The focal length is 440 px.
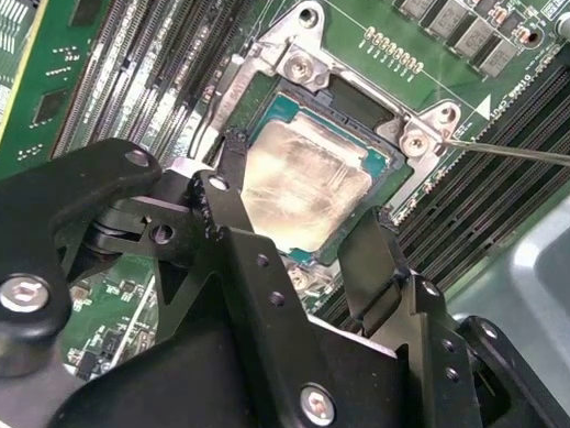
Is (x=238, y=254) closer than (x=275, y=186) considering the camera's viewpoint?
Yes

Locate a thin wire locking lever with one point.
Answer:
[539,154]

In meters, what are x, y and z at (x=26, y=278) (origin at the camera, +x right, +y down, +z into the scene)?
(-0.037, 0.009, 0.061)

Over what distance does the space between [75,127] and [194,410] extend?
0.112 metres

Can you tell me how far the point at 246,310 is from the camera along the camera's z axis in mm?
74

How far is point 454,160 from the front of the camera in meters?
0.154

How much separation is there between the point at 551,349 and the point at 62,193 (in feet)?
0.513

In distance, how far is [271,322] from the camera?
7.2 centimetres

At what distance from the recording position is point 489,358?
10.6 cm

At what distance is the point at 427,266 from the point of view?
180mm

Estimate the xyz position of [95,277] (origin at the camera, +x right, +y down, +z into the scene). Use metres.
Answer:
(-0.079, 0.026, 0.178)

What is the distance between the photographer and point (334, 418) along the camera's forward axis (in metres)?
0.062

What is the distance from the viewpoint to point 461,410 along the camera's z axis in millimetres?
78

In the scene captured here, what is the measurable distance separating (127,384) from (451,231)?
5.60 inches

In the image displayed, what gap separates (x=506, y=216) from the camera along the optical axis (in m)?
0.167

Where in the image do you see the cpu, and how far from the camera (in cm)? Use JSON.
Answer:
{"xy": [303, 182], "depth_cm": 14.9}

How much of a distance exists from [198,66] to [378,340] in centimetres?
9.5

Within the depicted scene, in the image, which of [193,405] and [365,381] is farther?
[365,381]

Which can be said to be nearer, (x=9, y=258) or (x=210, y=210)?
(x=9, y=258)
